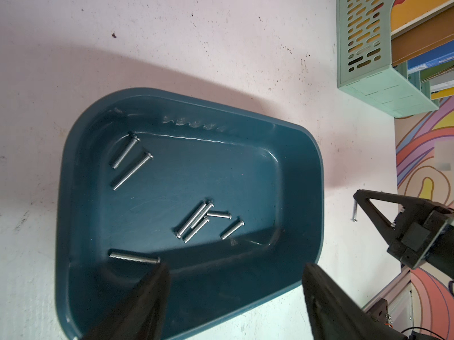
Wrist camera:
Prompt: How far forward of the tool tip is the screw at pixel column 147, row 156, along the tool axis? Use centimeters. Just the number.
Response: 10.6

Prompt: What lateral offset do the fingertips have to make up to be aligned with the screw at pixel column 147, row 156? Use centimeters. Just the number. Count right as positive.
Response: -8.3

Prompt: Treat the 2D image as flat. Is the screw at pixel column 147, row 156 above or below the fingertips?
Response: above

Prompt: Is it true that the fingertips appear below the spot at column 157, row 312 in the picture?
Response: no

